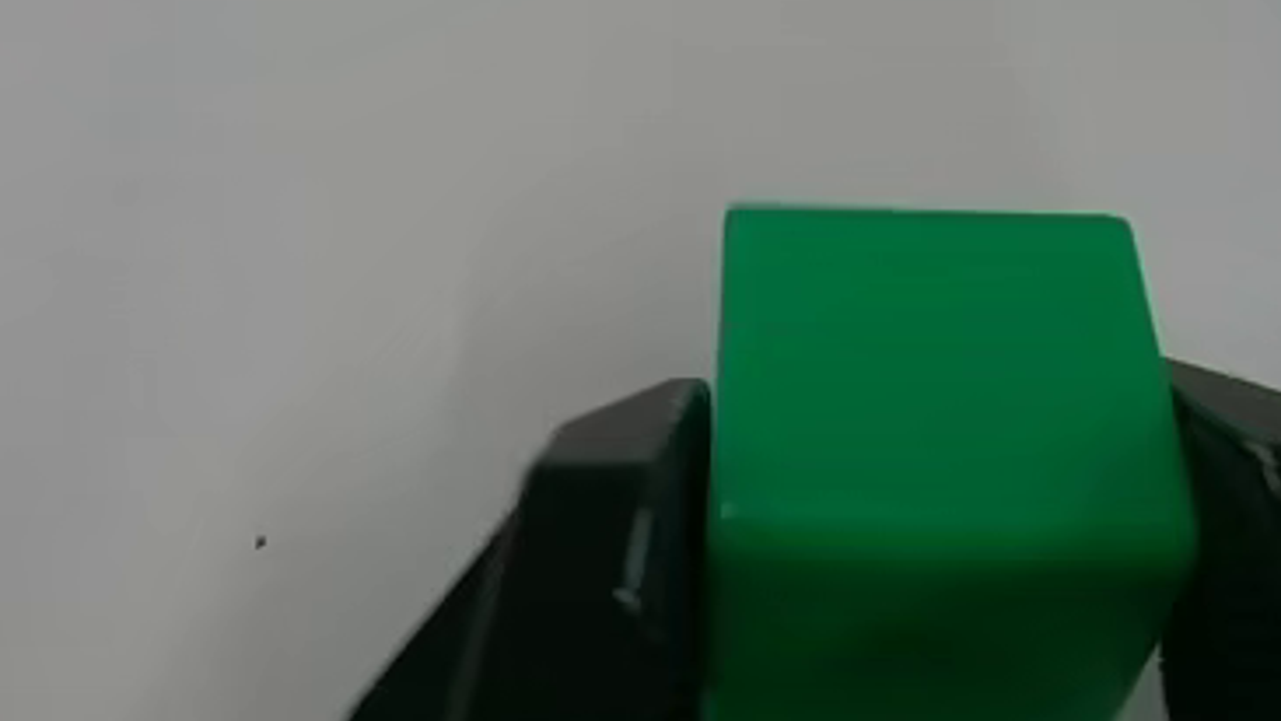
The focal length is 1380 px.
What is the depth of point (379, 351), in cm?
11.6
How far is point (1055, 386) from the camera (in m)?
0.083
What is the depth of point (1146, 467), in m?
0.079
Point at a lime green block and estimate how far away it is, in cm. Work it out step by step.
Location: (946, 463)
Opposite edges: (713, 477), (1189, 490)
Apparent size = √((1189 − 713)² + (490 − 477)²) = 476 px
Physical size ≈ 2.7 cm
Depth = focal length × physical size ÷ apparent size = 1380 × 2.7 ÷ 476 = 7.8 cm
